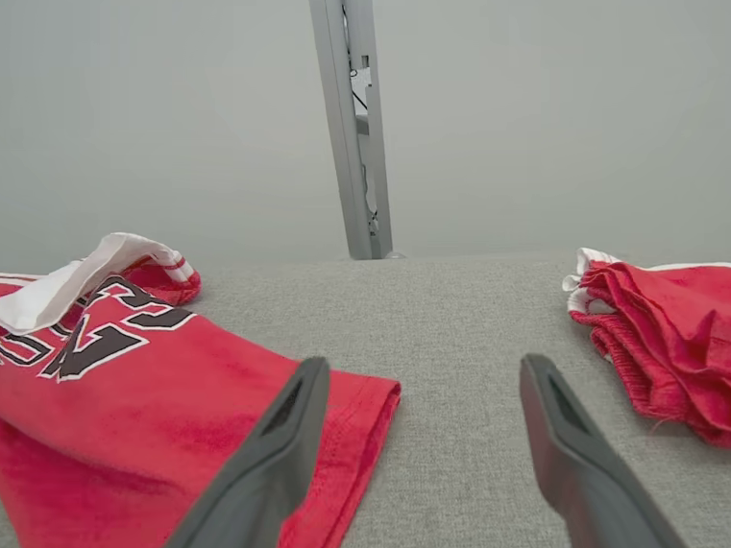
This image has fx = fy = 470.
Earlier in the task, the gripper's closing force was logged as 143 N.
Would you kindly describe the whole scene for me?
Two dark gripper fingers reach over a grey fabric-like surface, with a red garment bearing black and white lettering or numbers on the left and a bundle of red and white fabric on the right. Behind the surface, a grey metal post stands in front of a plain pale wall.
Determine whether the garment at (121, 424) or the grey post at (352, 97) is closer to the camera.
the garment
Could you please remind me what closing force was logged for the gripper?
143 N
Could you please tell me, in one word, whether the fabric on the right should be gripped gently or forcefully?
Gently
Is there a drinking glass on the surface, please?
No, there is no drinking glass in view.
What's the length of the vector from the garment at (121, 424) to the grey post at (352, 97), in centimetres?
53.0 cm
